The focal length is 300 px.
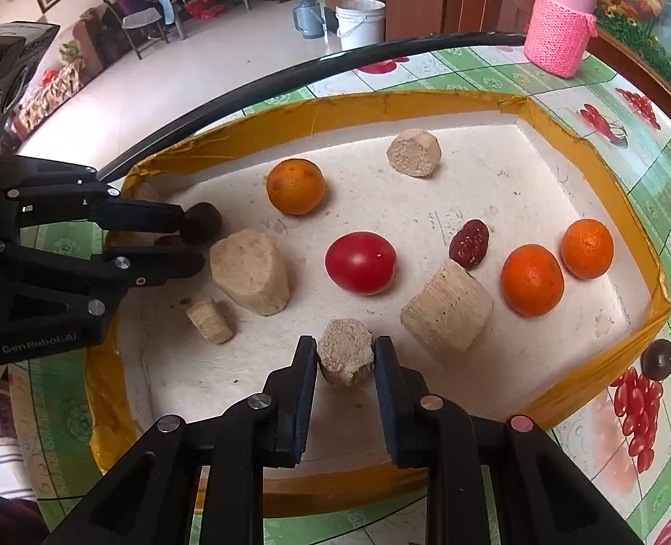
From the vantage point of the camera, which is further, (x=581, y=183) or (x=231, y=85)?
(x=231, y=85)

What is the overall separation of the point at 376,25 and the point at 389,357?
6.056 feet

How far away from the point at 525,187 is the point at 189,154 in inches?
8.68

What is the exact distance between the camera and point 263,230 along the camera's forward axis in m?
0.168

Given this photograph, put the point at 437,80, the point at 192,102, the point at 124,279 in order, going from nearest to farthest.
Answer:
1. the point at 124,279
2. the point at 437,80
3. the point at 192,102

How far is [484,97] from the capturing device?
0.551 feet

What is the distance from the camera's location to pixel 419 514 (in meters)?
0.103

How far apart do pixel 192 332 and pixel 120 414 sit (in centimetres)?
6.1

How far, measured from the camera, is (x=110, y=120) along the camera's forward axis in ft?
5.473

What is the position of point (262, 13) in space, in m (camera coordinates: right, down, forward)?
(-0.774, -2.661, 2.177)

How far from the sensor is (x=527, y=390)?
119mm

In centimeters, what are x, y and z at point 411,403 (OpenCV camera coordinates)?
(2.1, 3.7, 7.8)

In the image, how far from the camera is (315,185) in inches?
6.03

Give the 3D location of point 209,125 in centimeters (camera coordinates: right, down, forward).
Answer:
(-10.7, -12.4, 21.7)

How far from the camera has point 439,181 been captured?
0.173 m

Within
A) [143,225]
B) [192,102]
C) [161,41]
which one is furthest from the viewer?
[161,41]

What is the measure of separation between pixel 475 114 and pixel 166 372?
0.260 meters

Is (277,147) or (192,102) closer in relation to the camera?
(277,147)

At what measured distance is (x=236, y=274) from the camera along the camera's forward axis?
125mm

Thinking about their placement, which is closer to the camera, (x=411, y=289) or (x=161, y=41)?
(x=411, y=289)

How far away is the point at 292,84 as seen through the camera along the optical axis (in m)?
0.229

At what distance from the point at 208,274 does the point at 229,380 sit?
0.196 feet

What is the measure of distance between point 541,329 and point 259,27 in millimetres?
3028
